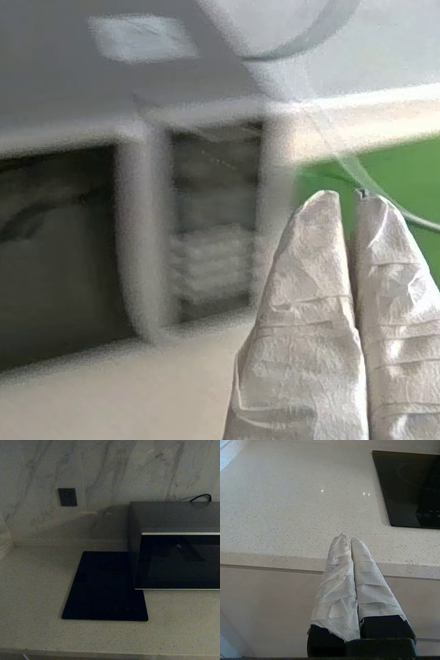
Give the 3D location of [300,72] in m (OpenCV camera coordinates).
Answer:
(0.118, -0.215, 0.886)

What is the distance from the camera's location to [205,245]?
0.508 metres

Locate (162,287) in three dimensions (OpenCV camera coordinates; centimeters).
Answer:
(-4.8, 5.8, 51.7)

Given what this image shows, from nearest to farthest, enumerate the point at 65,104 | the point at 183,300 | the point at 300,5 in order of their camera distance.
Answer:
the point at 65,104, the point at 183,300, the point at 300,5

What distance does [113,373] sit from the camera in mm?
589

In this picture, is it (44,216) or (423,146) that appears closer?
(44,216)

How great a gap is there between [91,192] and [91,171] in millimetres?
21

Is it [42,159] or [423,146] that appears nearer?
[42,159]

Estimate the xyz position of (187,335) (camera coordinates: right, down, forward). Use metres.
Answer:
(-0.032, 0.118, 0.619)

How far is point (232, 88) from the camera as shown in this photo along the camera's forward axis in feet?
1.406

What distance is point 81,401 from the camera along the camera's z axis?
0.567m

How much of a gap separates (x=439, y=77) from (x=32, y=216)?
0.779 m

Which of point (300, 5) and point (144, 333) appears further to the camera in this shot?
point (300, 5)

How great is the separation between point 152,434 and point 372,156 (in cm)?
49.6

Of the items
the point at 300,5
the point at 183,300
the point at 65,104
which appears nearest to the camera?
the point at 65,104

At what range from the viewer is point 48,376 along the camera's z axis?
58.5 cm

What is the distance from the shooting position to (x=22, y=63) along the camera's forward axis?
1.431 feet

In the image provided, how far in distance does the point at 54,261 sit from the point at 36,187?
7.5 cm

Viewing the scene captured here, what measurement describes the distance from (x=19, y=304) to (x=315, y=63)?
572 mm

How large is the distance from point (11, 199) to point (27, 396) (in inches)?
9.10

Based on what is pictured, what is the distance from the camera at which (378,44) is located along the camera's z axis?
2.960ft

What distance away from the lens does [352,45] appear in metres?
0.885

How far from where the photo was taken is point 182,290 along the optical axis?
53.4 cm
